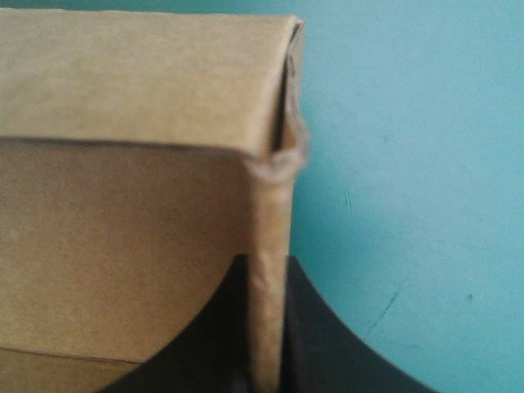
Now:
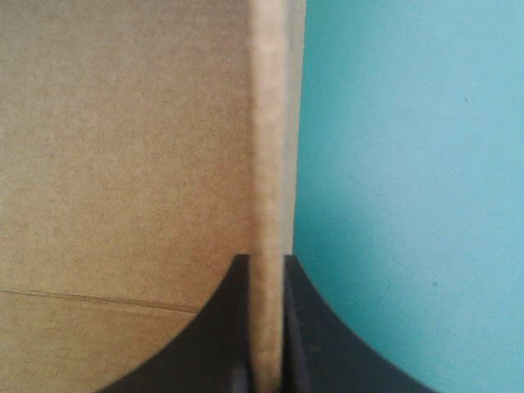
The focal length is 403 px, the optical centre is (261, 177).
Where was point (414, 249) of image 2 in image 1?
[442, 242]
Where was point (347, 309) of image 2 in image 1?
hidden
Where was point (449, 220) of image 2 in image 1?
[507, 194]
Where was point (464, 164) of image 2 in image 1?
out of view
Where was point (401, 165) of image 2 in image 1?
[432, 91]
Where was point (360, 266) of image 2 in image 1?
[348, 268]
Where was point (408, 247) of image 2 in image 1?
[433, 239]
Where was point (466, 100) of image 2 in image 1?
out of view
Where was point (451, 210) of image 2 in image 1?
[511, 177]
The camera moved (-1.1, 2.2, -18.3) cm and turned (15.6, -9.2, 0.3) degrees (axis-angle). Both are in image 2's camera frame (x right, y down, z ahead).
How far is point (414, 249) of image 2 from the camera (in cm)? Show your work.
Same point in image 1: (442, 242)
Lens distortion: small
Without the rotation = (442, 242) rotated by (-15.6, 9.2, -0.3) degrees = (550, 375)
Shift in x = 550 - 414 = 136 px
Pixels from centre = 550 - 261 = 289 px
Depth = (focal length * move right - pixels from centre * move ahead) / shift = (403 * (-1.1) - 289 * (-18.3)) / 136 = (-443.3 - (-5288.7)) / 136 = 4845.4 / 136 = 35.6 cm
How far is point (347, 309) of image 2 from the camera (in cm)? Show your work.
Same point in image 1: hidden, so can't triangulate
Estimated depth ≈ 36.2 cm
